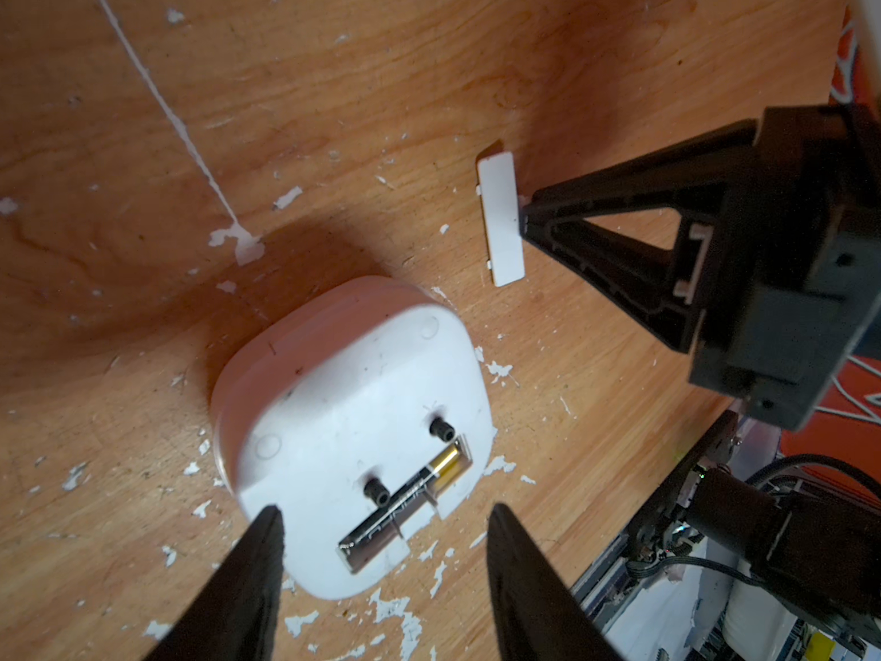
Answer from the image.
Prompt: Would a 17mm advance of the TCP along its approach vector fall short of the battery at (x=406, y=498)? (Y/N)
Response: Y

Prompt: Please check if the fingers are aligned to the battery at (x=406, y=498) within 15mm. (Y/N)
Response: N

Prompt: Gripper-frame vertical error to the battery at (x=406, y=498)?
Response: down by 31mm

